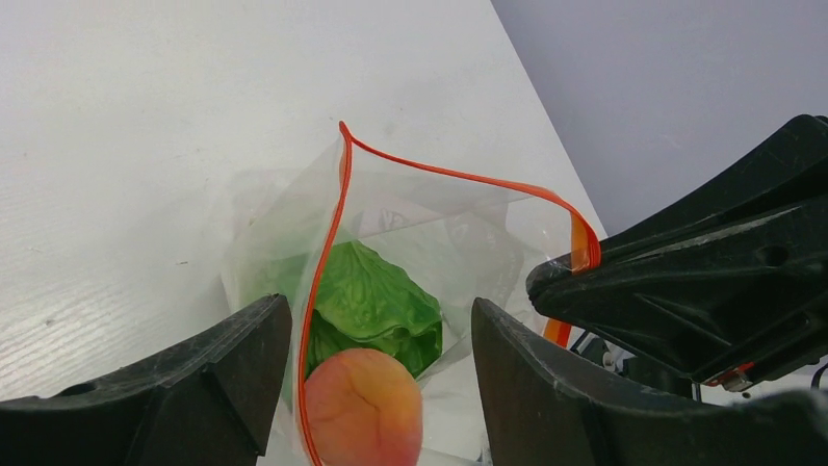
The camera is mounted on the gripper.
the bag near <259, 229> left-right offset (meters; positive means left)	0.112
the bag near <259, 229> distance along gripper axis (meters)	0.179
